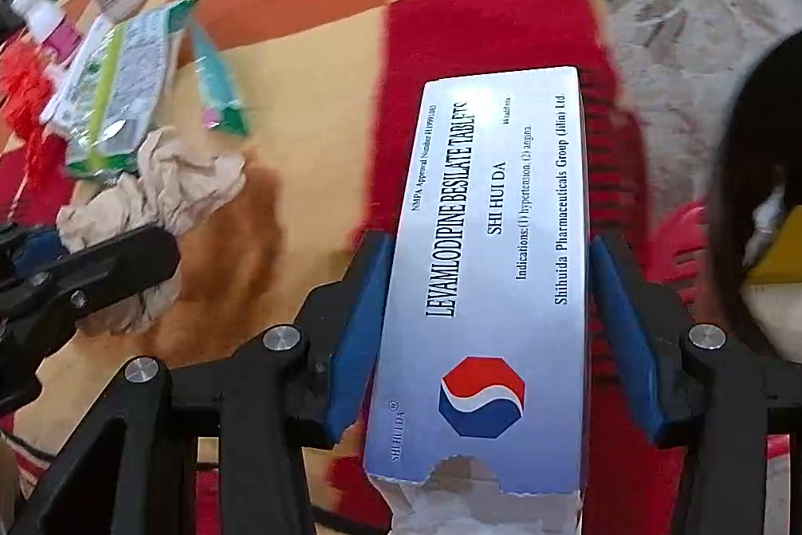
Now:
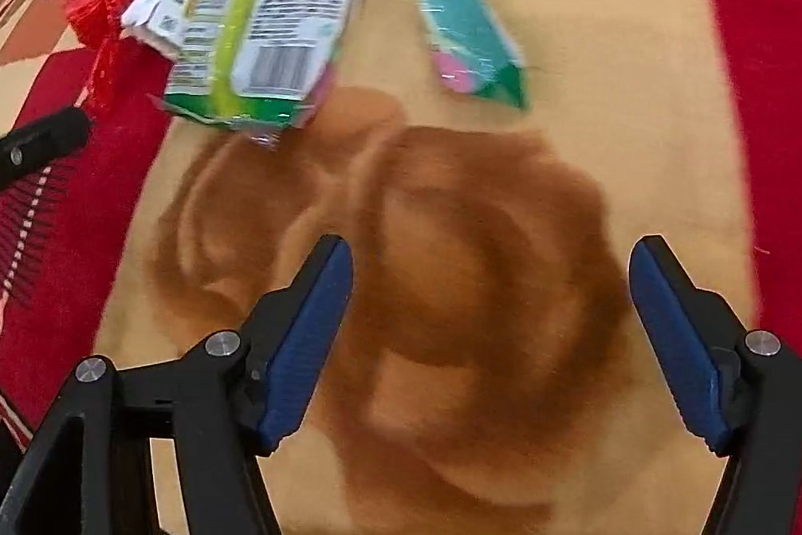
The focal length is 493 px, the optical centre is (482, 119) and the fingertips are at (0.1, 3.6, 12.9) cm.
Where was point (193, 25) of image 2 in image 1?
[78, 114]
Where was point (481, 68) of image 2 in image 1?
[220, 114]
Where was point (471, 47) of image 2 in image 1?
[218, 102]
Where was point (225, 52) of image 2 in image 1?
[93, 129]
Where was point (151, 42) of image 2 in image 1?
[57, 131]
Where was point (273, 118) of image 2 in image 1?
[117, 167]
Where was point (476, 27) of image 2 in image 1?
[218, 88]
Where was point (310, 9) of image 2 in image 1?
[138, 93]
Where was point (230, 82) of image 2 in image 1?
[97, 148]
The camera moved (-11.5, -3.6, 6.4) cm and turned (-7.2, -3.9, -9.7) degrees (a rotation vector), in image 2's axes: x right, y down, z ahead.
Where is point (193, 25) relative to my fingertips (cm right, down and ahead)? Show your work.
In image 1: (78, 114)
Lens distortion: too large to triangulate
Depth: about 19.7 cm
Right of the camera: about -13.4 cm
Down from the camera: about -4.4 cm
Offset = (right, down, depth) - fingertips = (-13.4, -4.4, 19.7) - (0.1, 3.6, 12.9) = (-13.5, -8.0, 6.8) cm
Between the fingers? no
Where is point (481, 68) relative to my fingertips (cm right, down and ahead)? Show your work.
In image 1: (220, 114)
Lens distortion: too large to triangulate
Depth: about 17.3 cm
Right of the camera = (x - centre x) * depth / focal length = (481 - 482) * 17.3 / 493 = 0.0 cm
Down from the camera = (y - centre y) * depth / focal length = (68 - 119) * 17.3 / 493 = -1.8 cm
Offset = (right, down, depth) - fingertips = (0.0, -1.8, 17.3) - (0.1, 3.6, 12.9) = (-0.1, -5.4, 4.4) cm
Between the fingers? no
